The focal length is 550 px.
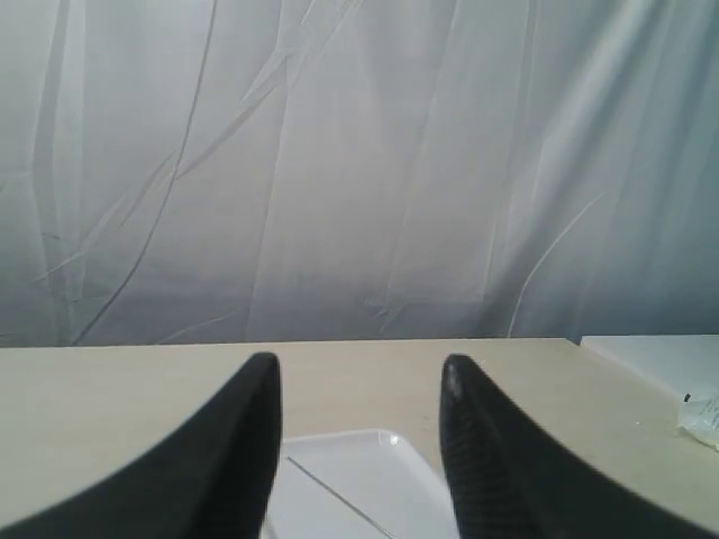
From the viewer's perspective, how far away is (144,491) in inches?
2.65

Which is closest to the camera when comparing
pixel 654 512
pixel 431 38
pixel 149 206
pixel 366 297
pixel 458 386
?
pixel 654 512

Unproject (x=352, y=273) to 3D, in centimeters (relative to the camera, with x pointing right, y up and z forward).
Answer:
(-1.1, -5.2, 97.4)

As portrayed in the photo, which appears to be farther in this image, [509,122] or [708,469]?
[509,122]

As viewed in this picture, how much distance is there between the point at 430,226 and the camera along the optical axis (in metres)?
1.01

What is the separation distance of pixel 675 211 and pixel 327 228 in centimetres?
88.1

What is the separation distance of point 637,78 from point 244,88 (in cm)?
78.4

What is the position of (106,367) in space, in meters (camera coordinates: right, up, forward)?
(-0.288, -0.141, 0.636)

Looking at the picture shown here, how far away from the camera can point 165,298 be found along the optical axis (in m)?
0.85

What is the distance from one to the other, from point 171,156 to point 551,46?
2.215ft

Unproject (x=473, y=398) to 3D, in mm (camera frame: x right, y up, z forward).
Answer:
(20, -26, 95)

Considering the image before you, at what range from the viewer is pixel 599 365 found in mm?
1003

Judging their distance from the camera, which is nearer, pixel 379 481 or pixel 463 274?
pixel 379 481

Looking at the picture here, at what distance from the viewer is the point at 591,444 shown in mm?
711

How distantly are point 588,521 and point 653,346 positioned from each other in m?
1.23

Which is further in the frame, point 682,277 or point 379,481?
point 682,277

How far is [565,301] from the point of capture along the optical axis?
124.2cm

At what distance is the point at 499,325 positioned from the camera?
117.6 cm

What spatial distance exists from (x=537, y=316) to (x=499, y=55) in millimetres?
572

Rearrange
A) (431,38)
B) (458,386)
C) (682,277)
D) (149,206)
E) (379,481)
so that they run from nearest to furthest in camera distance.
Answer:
1. (458,386)
2. (379,481)
3. (149,206)
4. (431,38)
5. (682,277)

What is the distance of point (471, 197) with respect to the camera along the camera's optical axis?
1.03m

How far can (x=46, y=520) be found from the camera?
2.37 inches
